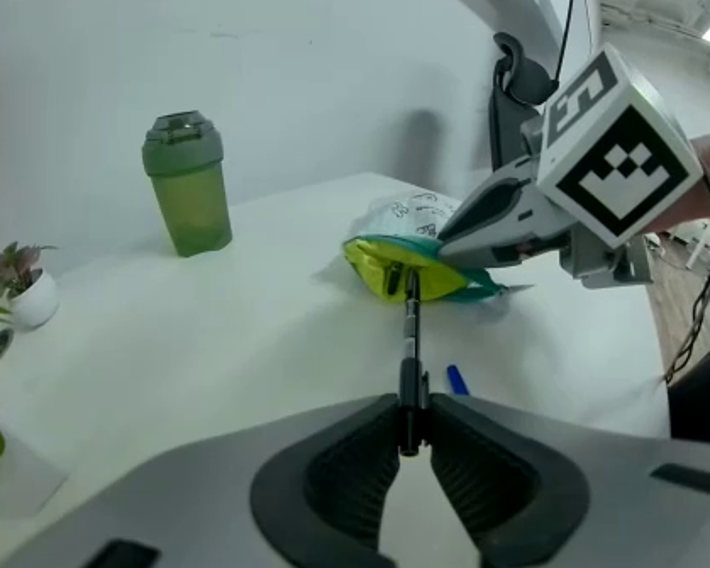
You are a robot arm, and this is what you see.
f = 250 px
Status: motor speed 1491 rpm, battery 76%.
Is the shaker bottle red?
No, it's green.
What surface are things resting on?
A white tabletop.
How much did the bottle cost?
Can't tell from the photo.
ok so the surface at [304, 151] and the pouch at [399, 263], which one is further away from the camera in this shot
the surface at [304, 151]
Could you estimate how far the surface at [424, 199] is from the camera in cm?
27.8 centimeters
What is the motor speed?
1491 rpm.
